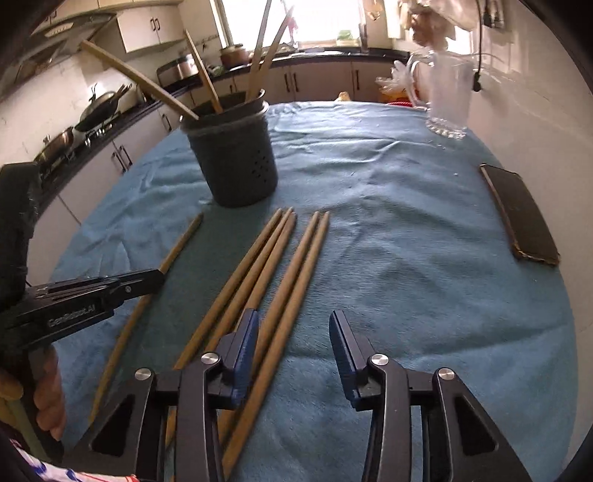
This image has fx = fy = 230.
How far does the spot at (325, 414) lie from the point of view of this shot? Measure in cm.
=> The camera is 9.8 cm from the spot at (325, 414).
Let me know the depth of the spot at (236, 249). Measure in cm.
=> Close to 18.6 cm.
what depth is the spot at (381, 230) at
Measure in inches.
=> Its depth is about 7.1 in.
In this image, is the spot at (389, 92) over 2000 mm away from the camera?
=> No.
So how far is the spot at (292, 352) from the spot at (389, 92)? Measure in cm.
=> Around 120.5 cm, point to point.
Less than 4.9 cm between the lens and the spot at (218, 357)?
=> No.
